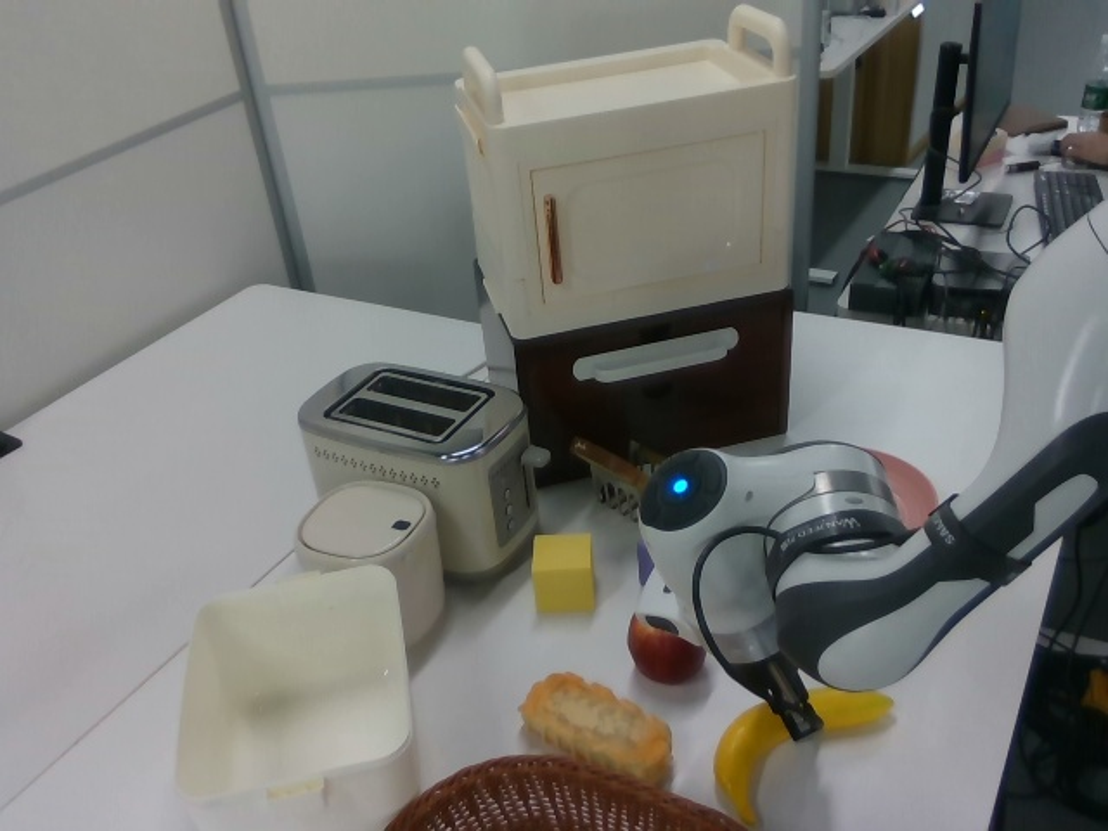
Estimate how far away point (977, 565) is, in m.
0.630
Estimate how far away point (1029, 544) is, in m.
0.625
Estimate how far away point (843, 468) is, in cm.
73.4
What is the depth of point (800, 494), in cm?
72.6
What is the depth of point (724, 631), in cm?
79.2
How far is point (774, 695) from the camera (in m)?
0.871
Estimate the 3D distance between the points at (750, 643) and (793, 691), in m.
0.101
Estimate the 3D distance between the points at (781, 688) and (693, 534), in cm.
22.8
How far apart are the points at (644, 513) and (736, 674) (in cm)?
20.1
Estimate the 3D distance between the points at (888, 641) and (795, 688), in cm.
23.0
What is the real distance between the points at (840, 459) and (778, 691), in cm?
23.4
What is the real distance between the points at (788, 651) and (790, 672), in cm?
17.1
